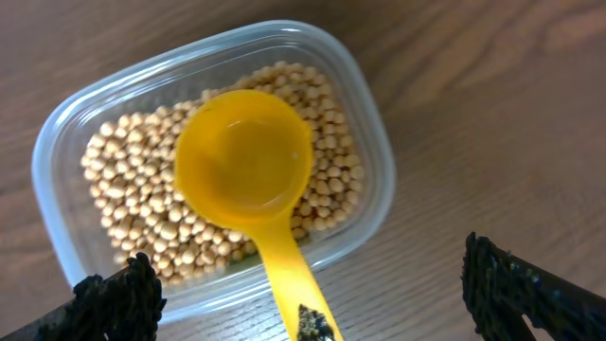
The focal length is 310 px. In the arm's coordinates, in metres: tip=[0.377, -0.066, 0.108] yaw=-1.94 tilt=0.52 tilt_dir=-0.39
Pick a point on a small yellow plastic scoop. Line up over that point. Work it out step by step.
Small yellow plastic scoop: at (242, 161)
Going straight down, the gripper lands at: (299, 257)
Gap right in the image ≈ -0.029 m
Gap up in the image ≈ 0.045 m
Image right, in the arm's axes = (cos(yaw), sin(yaw)) = (cos(-1.94), sin(-1.94)) = (-0.361, -0.933)
Image up, in the arm's axes = (-sin(yaw), cos(yaw)) = (0.933, -0.361)
Move = gap right × image right + gap up × image up = -0.029 × (-0.361, -0.933) + 0.045 × (0.933, -0.361) = (0.052, 0.011) m
Goal = tip + move = (0.377, -0.066) + (0.052, 0.011) = (0.429, -0.055) m
Length of the move = √(0.052² + 0.011²) = 0.053 m
Lined up before the move (within 0.02 m)? 0.053 ≥ 0.02, so no
